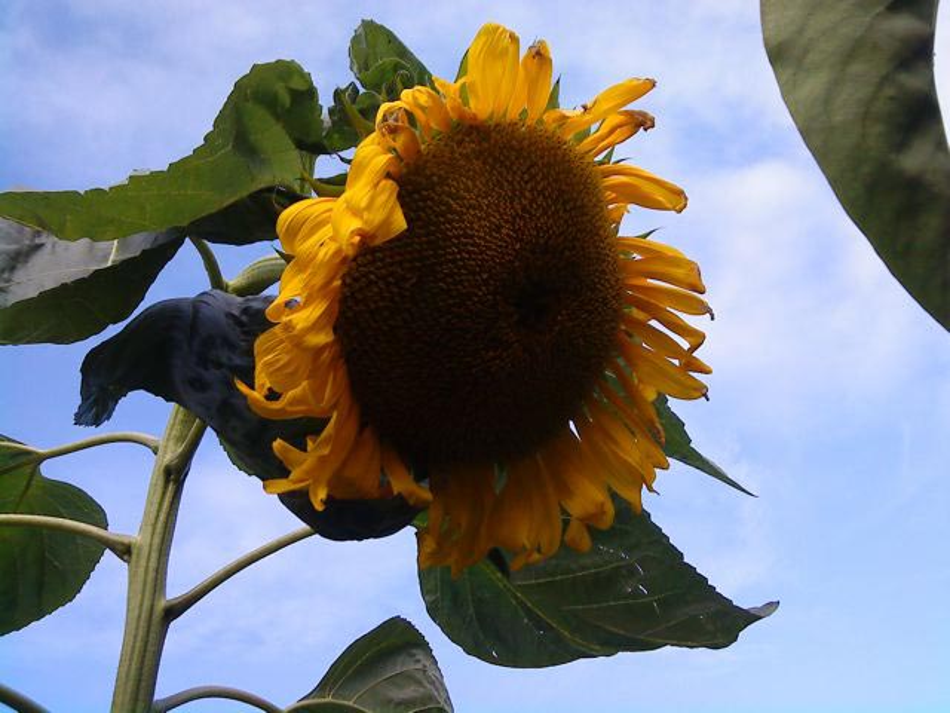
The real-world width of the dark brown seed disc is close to 18.1 centimetres.
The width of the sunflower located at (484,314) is 27.7 centimetres.
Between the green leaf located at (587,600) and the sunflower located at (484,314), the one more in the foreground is the sunflower.
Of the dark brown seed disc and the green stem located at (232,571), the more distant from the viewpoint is the green stem.
